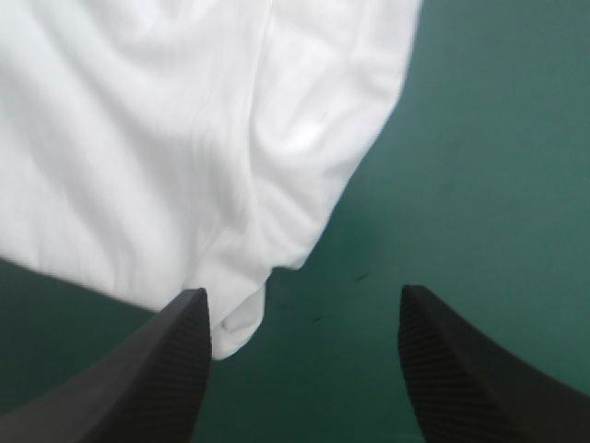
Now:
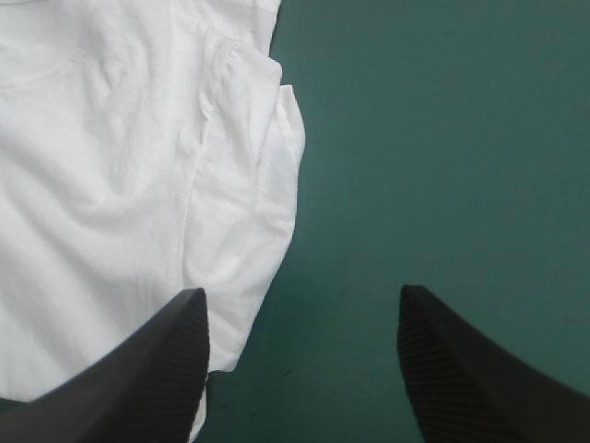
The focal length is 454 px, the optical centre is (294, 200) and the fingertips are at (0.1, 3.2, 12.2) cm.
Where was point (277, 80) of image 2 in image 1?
out of view
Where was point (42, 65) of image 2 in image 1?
out of view
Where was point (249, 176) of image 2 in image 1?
[349, 4]
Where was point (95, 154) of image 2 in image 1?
out of view
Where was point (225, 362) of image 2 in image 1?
[292, 257]
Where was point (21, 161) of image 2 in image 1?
out of view
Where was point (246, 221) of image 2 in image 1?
[337, 73]
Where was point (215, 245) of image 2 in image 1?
[293, 101]
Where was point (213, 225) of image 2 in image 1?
[293, 73]
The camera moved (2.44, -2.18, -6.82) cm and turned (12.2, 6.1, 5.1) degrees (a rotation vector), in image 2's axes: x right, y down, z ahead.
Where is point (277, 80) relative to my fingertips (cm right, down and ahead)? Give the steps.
Same point in image 1: out of view, so can't triangulate
Depth ≈ 31.1 cm
Right of the camera = (x - centre x) · depth / focal length = (277 - 294) · 31.1 / 454 = -1.2 cm
Down from the camera = (y - centre y) · depth / focal length = (80 - 200) · 31.1 / 454 = -8.2 cm
From the fingertips = (right, down, depth) - fingertips = (-1.2, -8.2, 31.1) - (0.1, 3.2, 12.2) = (-1.3, -11.4, 18.9) cm
Between the fingers? no
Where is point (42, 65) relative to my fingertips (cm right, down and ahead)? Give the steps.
Same point in image 1: out of view, so can't triangulate
Depth ≈ 28.9 cm
Right of the camera ≈ -15.8 cm
Down from the camera ≈ -8.4 cm
From the fingertips = (right, down, depth) - fingertips = (-15.8, -8.4, 28.9) - (0.1, 3.2, 12.2) = (-15.9, -11.6, 16.7) cm
Between the fingers? no
